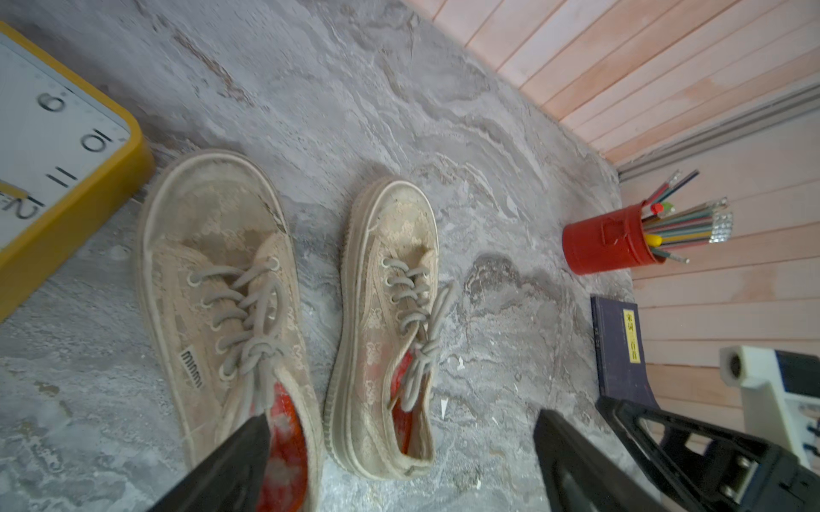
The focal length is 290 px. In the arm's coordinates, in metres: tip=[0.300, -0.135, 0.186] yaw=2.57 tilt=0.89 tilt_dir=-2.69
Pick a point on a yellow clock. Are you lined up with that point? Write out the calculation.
Yellow clock: at (75, 155)
Going straight down, the gripper lands at: (309, 384)
Offset right in the image ≈ -0.138 m
Offset up in the image ≈ 0.123 m
Image right, in the arm's axes = (cos(yaw), sin(yaw)) = (cos(2.57), sin(2.57)) = (-0.841, 0.541)
Image up, in the arm's axes = (-sin(yaw), cos(yaw)) = (-0.541, -0.841)
Move = offset right · image right + offset up · image up = -0.138 · (-0.841, 0.541) + 0.123 · (-0.541, -0.841) = (0.050, -0.178) m
Goal = tip + move = (0.300, -0.135) + (0.050, -0.178) = (0.350, -0.313) m
Distance to move = √(0.050² + (-0.178)²) = 0.185 m
Lined up (within 0.02 m)? 0.185 ≥ 0.02, so no
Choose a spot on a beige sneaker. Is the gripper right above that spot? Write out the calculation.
Beige sneaker: at (218, 285)
Going straight down, the gripper lands at: (309, 384)
Offset right in the image ≈ -0.059 m
Offset up in the image ≈ 0.056 m
Image right, in the arm's axes = (cos(yaw), sin(yaw)) = (cos(2.57), sin(2.57)) = (-0.841, 0.541)
Image up, in the arm's axes = (-sin(yaw), cos(yaw)) = (-0.541, -0.841)
Move = offset right · image right + offset up · image up = -0.059 · (-0.841, 0.541) + 0.056 · (-0.541, -0.841) = (0.019, -0.079) m
Goal = tip + move = (0.300, -0.135) + (0.019, -0.079) = (0.319, -0.214) m
Distance to move = √(0.019² + (-0.079)²) = 0.081 m
Lined up (within 0.02 m)? 0.081 ≥ 0.02, so no
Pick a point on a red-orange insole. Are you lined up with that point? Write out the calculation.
Red-orange insole: at (283, 493)
Going straight down, the gripper lands at: (309, 384)
Offset right in the image ≈ -0.014 m
Offset up in the image ≈ -0.051 m
Image right, in the arm's axes = (cos(yaw), sin(yaw)) = (cos(2.57), sin(2.57)) = (-0.841, 0.541)
Image up, in the arm's axes = (-sin(yaw), cos(yaw)) = (-0.541, -0.841)
Move = offset right · image right + offset up · image up = -0.014 · (-0.841, 0.541) + (-0.051) · (-0.541, -0.841) = (0.039, 0.035) m
Goal = tip + move = (0.300, -0.135) + (0.039, 0.035) = (0.339, -0.100) m
Distance to move = √(0.039² + 0.035²) = 0.052 m
Lined up (within 0.02 m)? 0.052 ≥ 0.02, so no
